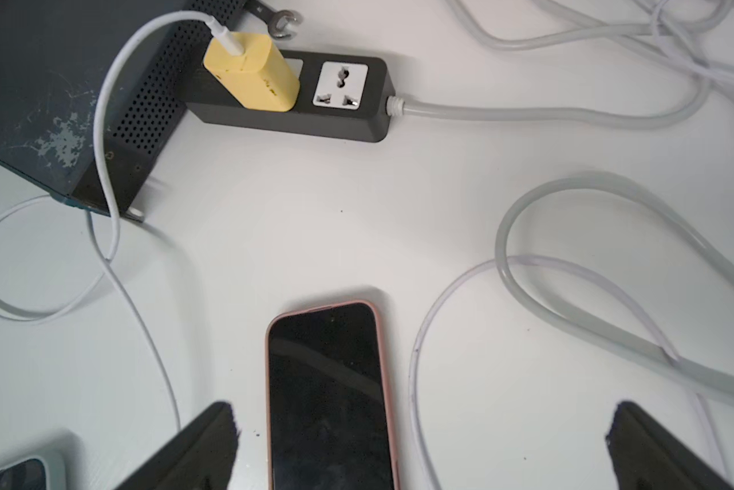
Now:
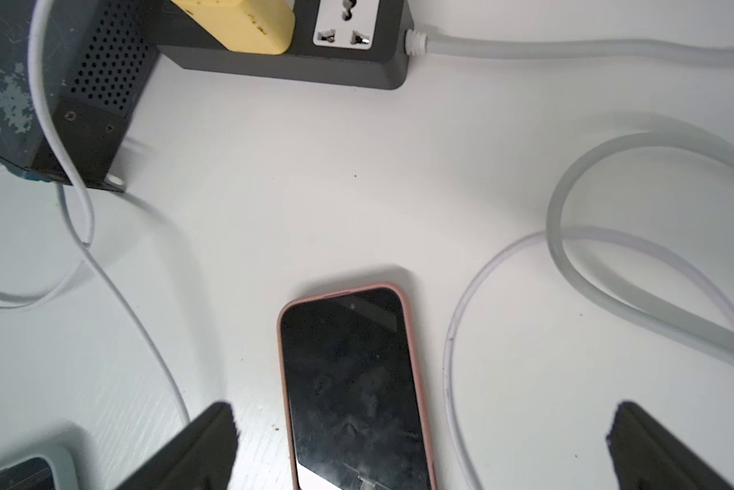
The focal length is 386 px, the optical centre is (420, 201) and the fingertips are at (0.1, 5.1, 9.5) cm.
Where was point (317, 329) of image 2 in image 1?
[300, 340]
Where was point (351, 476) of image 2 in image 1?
[322, 475]
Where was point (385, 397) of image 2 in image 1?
[356, 401]
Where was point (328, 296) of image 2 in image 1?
[312, 310]
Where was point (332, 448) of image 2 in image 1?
[307, 449]
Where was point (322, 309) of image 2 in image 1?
[305, 322]
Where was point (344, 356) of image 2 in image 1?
[322, 364]
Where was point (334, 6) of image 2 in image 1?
[331, 76]
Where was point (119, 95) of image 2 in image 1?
[150, 141]
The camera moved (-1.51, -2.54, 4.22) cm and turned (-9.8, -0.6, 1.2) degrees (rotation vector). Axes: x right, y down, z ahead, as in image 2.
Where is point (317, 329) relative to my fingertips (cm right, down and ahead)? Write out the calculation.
Same point in image 1: (300, 340)
Lens distortion: small
Without the rotation = (300, 340) rotated by (9.8, 0.6, -1.2) degrees = (312, 271)
Disparity in y = 271 - 329 = -58 px
Pixels from centre = 271 - 201 = 70 px
Depth = (focal length * move down - pixels from centre * move ahead) / disparity = (386 * (-2.54) - 70 * 4.22) / (-58) = (-980.44 - 295.4) / (-58) = -1275.84 / (-58) = 22.0 cm
Right of the camera ~ -5.9 cm
Down from the camera ~ 6.9 cm
Offset = (right, down, depth) - fingertips = (-5.9, 6.9, 22.0) - (0.1, 5.1, 9.5) = (-6.0, 1.8, 12.5) cm
Is that point where the fingertips would close? no
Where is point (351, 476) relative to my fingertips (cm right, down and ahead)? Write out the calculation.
Same point in image 1: (322, 475)
Lens distortion: small
Without the rotation = (322, 475) rotated by (9.8, 0.6, -1.2) degrees = (340, 387)
Disparity in y = 387 - 476 = -89 px
Pixels from centre = 387 - 201 = 186 px
Depth = (focal length * move down - pixels from centre * move ahead) / disparity = (386 * (-2.54) - 186 * 4.22) / (-89) = (-980.44 - 784.92) / (-89) = -1765.36 / (-89) = 19.8 cm
Right of the camera ~ -3.5 cm
Down from the camera ~ 13.2 cm
Offset = (right, down, depth) - fingertips = (-3.5, 13.2, 19.8) - (0.1, 5.1, 9.5) = (-3.6, 8.1, 10.3) cm
Is that point where the fingertips would close? no
